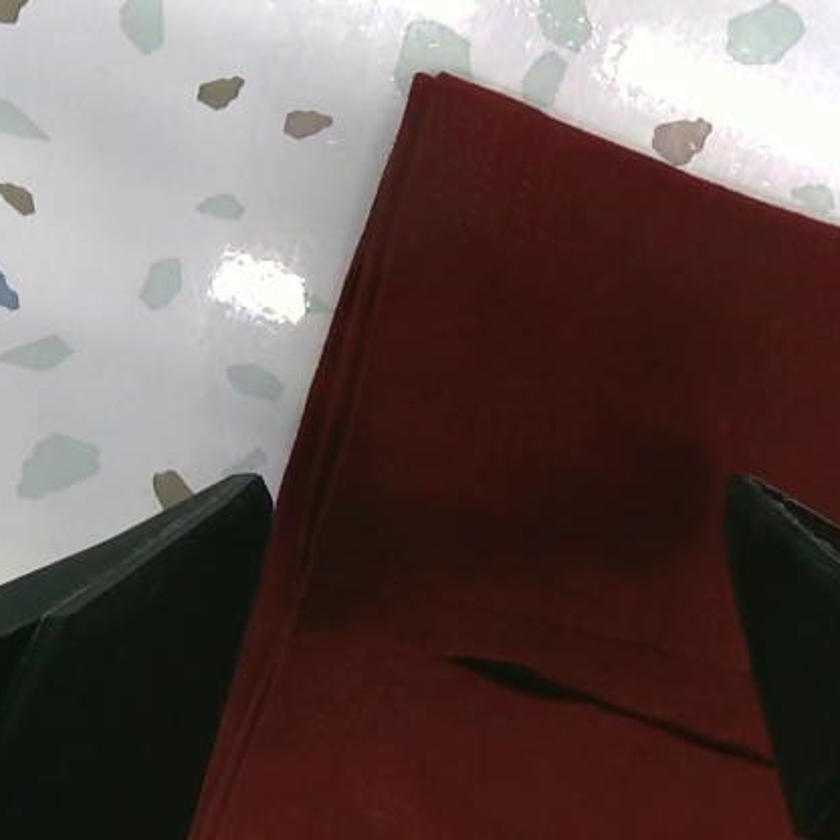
[INFO] forward reach from fingertips to the maroon cloth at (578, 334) (inches): 1.1
[INFO] sideways alignment to the maroon cloth (inches): 0.7 to the right
